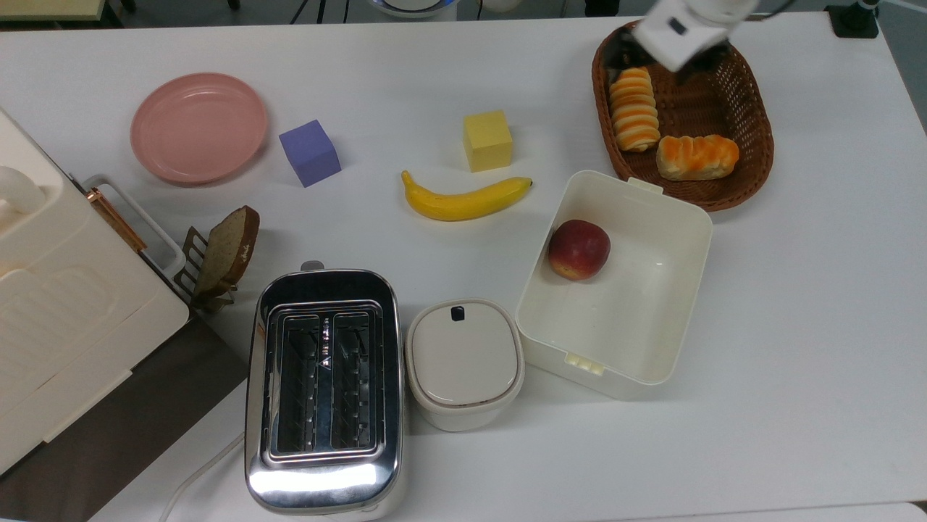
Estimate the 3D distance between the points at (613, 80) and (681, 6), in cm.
20.2
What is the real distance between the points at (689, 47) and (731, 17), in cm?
4.8
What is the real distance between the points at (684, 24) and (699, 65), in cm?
18.1
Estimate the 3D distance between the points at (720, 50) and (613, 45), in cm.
13.1
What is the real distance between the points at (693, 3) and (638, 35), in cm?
6.2
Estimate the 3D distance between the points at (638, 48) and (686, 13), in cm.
15.0
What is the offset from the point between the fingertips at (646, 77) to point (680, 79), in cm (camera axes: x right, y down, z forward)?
4.4, 0.6, -1.0
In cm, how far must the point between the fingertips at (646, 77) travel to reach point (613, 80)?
5.0
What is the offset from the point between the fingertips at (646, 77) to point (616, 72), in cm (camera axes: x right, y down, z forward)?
-4.8, 0.1, -2.8
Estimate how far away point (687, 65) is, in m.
0.823
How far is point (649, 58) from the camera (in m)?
0.811
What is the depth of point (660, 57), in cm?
69.7
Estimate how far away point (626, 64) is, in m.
0.834
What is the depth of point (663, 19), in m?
0.688
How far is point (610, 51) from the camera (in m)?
0.837
